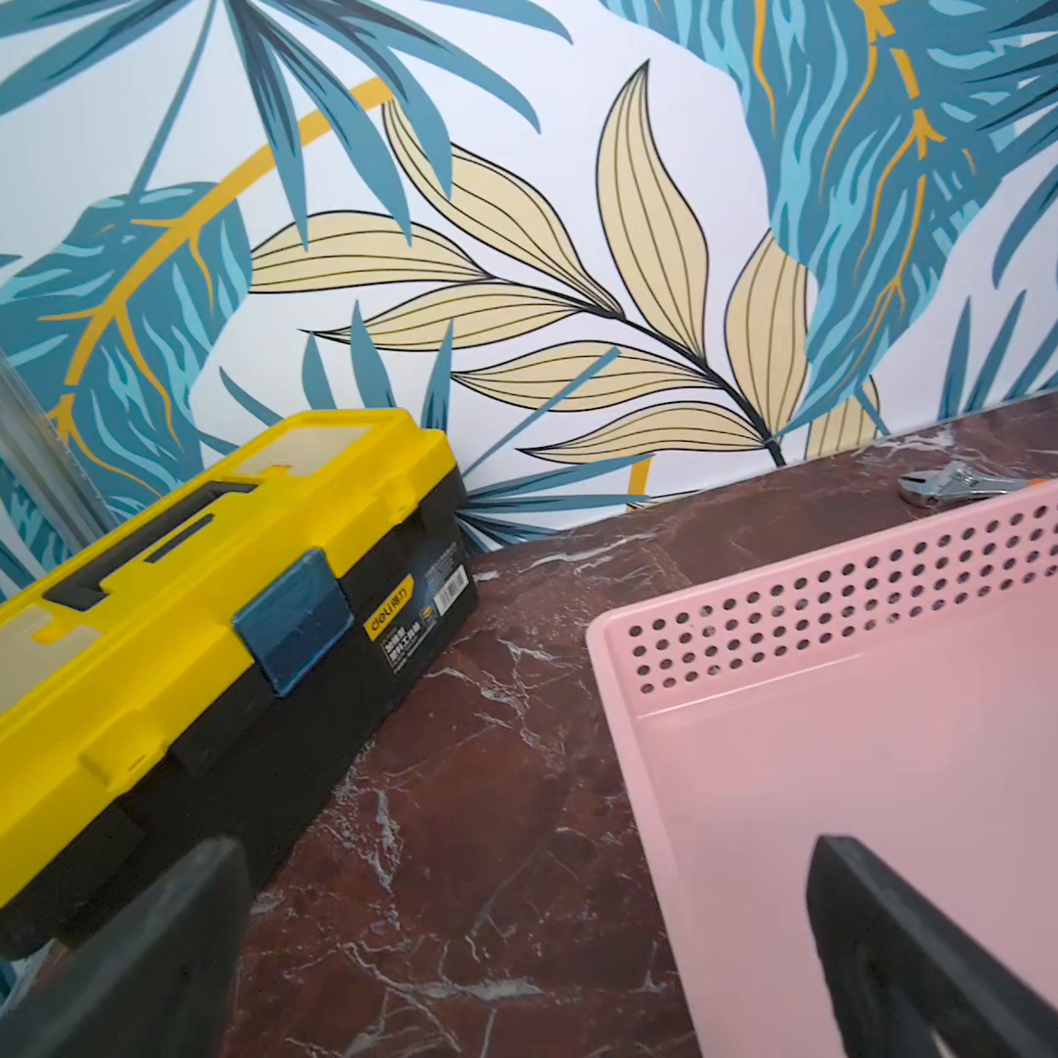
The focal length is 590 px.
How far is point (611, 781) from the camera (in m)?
0.366
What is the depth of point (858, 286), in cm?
55.0
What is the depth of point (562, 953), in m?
0.298
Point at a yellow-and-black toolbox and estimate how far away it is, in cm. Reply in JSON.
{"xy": [139, 642], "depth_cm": 29.2}
